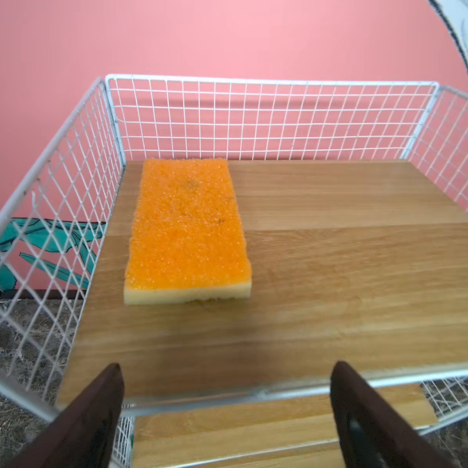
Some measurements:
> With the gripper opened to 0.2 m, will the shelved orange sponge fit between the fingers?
yes
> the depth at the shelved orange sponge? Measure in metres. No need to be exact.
0.16 m
